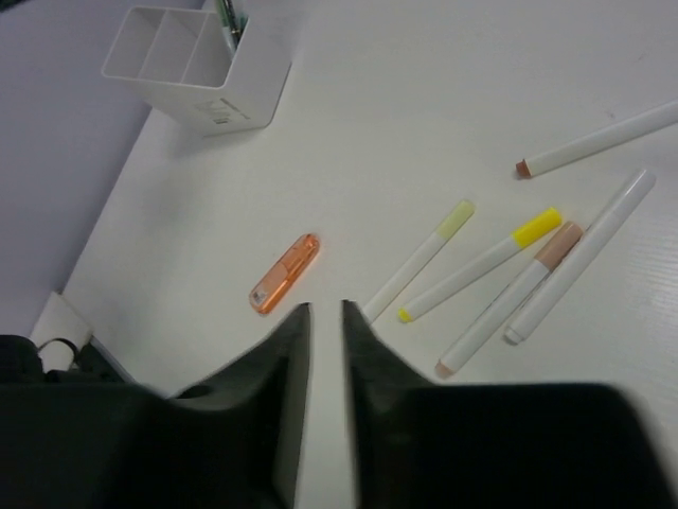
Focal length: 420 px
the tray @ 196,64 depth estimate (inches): 17.4
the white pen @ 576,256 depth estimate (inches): 9.4
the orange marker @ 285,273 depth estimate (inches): 14.4
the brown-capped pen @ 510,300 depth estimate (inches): 9.9
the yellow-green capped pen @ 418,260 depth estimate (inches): 11.8
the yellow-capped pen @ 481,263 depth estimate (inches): 10.7
